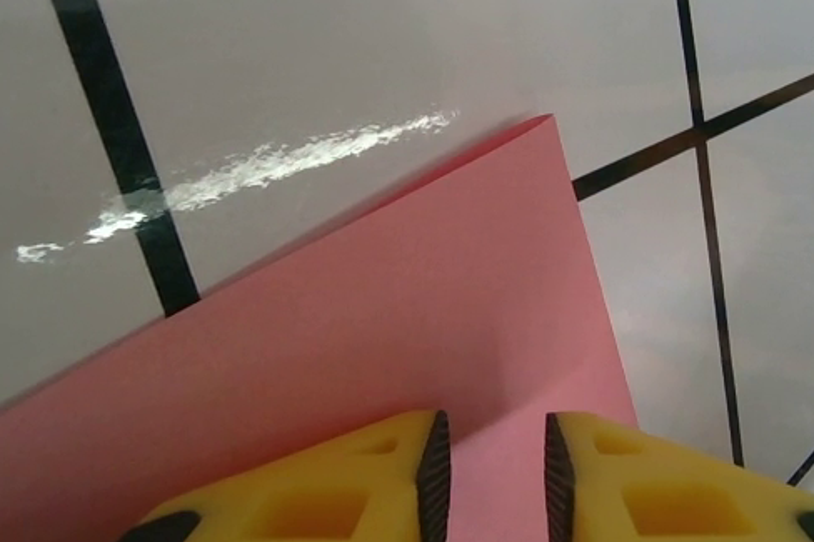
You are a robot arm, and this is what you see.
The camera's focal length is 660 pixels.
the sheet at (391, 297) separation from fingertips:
26 mm
